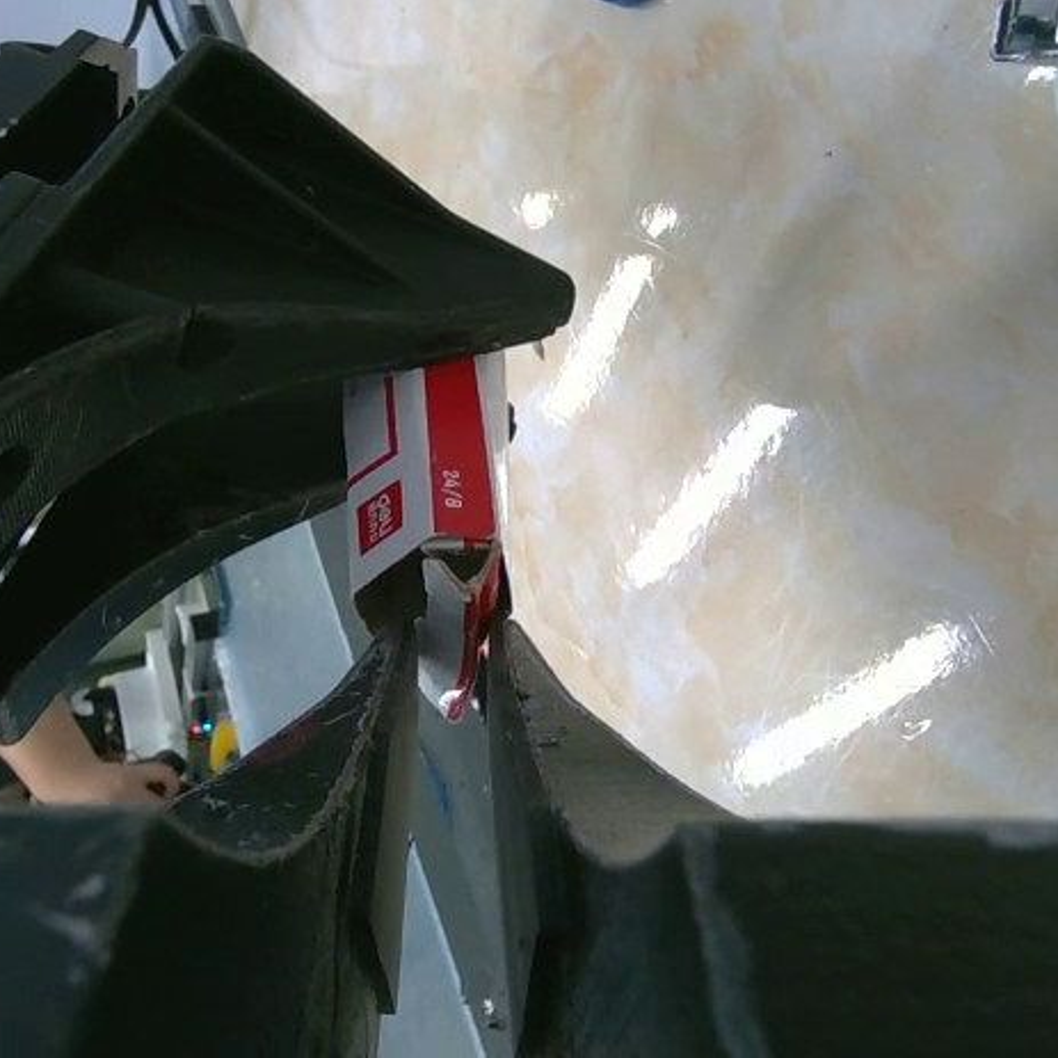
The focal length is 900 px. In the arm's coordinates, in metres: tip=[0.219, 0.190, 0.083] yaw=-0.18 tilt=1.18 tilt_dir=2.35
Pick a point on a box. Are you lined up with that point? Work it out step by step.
Box: pixel (426, 430)
Spot straight below the gripper: (786, 565)
Offset right in the picture ~ -0.007 m
Offset up in the picture ~ 0.034 m
Picture right, in the arm's axes = (cos(yaw), sin(yaw)) = (cos(-0.18), sin(-0.18)) = (0.984, -0.179)
Picture up, in the arm's axes = (-sin(yaw), cos(yaw)) = (0.179, 0.984)
Move = offset right * picture right + offset up * picture up = -0.007 * (0.984, -0.179) + 0.034 * (0.179, 0.984) = (-0.001, 0.035) m
Target = tip + move = (0.219, 0.190) + (-0.001, 0.035) = (0.218, 0.225) m
Distance to move = sqrt((-0.001)**2 + 0.035**2) = 0.035 m
Lined up (within 0.02 m)? 0.035 >= 0.02, so no
